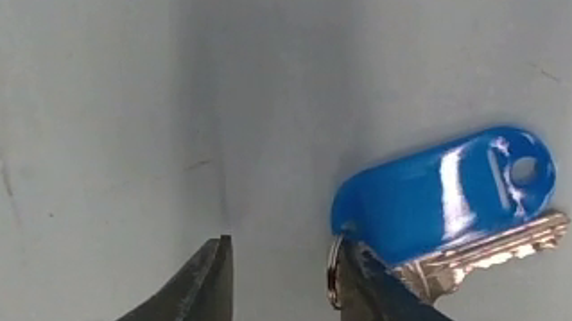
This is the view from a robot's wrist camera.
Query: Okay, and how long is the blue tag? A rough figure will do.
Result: The real-world length of the blue tag comes to approximately 5 cm.
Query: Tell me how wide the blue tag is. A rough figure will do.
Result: In reality, the blue tag is 2 cm wide.
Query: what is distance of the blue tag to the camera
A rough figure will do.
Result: Judging by eye, the blue tag is 15 cm from the camera.
